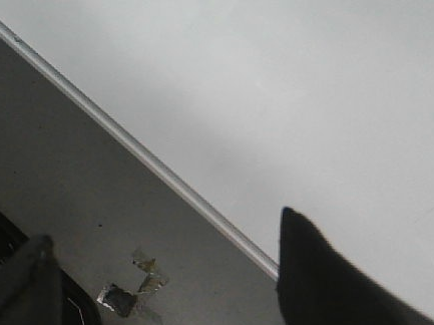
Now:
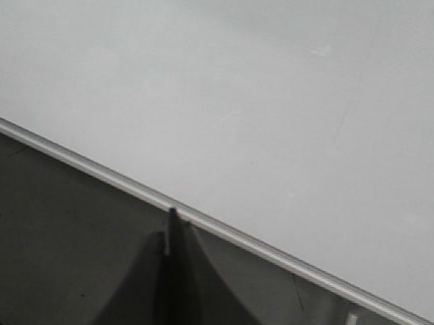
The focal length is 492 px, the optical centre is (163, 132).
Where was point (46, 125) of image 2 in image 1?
[104, 96]
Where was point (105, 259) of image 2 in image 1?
[129, 197]
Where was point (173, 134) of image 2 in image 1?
[237, 151]
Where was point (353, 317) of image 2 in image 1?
hidden
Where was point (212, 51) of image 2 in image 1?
[310, 85]
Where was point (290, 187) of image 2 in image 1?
[348, 245]
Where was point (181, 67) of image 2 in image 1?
[268, 89]
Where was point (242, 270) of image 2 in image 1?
hidden
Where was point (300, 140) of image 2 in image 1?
[377, 207]
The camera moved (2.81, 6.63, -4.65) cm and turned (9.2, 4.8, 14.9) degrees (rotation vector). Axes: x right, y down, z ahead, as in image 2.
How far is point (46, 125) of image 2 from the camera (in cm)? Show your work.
Same point in image 1: (104, 96)
Lens distortion: small
Without the rotation = (104, 96) rotated by (-9.2, -4.8, -14.9) degrees = (65, 197)
Parallax in y = 197 - 125 = 72 px
Pixels from centre = 197 - 132 = 65 px
Depth = (focal length * move down - pixels from centre * move ahead) / parallax = (492 * 6.63 - 65 * (-4.65)) / 72 = (3261.96 - (-302.25)) / 72 = 3564.21 / 72 = 49.5 cm
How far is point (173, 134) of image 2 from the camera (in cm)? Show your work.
Same point in image 1: (237, 151)
Lens distortion: small
Without the rotation = (237, 151) rotated by (-9.2, -4.8, -14.9) degrees = (209, 215)
Parallax in y = 215 - 134 = 81 px
Pixels from centre = 215 - 132 = 83 px
Depth = (focal length * move down - pixels from centre * move ahead) / parallax = (492 * 6.63 - 83 * (-4.65)) / 81 = (3261.96 - (-385.95)) / 81 = 3647.91 / 81 = 45.0 cm
